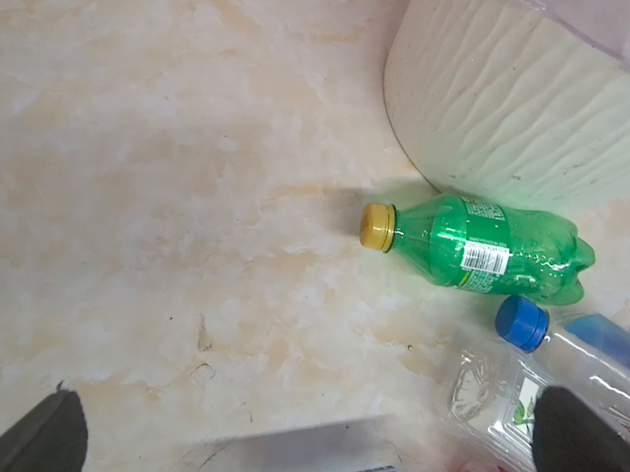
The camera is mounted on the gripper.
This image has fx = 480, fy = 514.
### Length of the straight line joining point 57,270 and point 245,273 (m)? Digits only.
0.124

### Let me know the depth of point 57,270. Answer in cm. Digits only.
32.2

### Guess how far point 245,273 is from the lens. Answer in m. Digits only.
0.348

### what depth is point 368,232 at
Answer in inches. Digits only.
13.0

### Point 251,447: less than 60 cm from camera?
Yes.

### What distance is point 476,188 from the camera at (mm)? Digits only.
364

